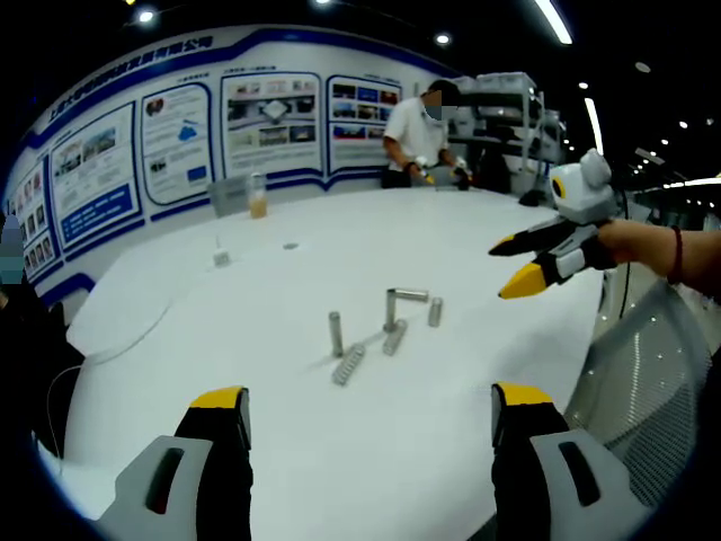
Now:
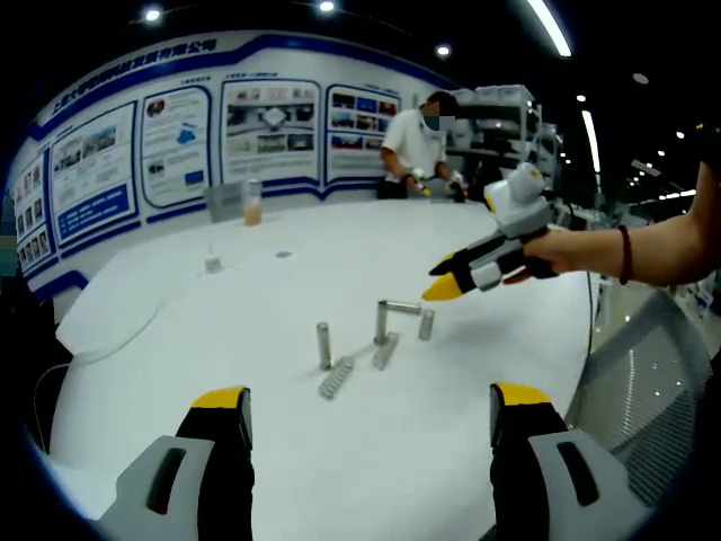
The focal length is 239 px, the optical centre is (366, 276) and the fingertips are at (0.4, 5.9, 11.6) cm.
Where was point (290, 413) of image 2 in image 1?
[302, 401]
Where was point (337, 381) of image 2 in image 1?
[349, 368]
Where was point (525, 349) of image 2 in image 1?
[532, 336]
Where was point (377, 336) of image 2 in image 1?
[387, 323]
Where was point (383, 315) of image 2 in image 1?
[392, 302]
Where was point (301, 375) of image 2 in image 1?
[313, 364]
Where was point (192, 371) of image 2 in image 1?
[202, 366]
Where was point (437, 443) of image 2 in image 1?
[445, 428]
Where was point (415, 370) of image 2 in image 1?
[423, 356]
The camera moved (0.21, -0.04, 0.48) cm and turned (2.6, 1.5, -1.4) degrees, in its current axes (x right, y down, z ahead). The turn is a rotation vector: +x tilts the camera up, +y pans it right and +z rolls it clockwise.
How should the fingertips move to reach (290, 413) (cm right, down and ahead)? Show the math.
In image 1: (302, 401)
Lens distortion: too large to triangulate
Estimated depth ≈ 19.3 cm
Right of the camera ≈ -7.2 cm
Down from the camera ≈ 13.1 cm
Offset = (right, down, depth) - fingertips = (-7.2, 13.1, 19.3) - (0.4, 5.9, 11.6) = (-7.6, 7.2, 7.7) cm
Between the fingers? no
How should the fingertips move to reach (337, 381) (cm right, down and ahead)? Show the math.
In image 1: (349, 368)
Lens distortion: small
Corrected for the turn = (349, 368) rotated by (-2.6, -1.5, 1.4) degrees = (340, 380)
Disparity in x = 340 - 337 = 3 px, too small to triangulate
Estimated depth ≈ 23.3 cm
Right of the camera ≈ -2.9 cm
Down from the camera ≈ 11.1 cm
Offset = (right, down, depth) - fingertips = (-2.9, 11.1, 23.3) - (0.4, 5.9, 11.6) = (-3.3, 5.2, 11.7) cm
Between the fingers? no
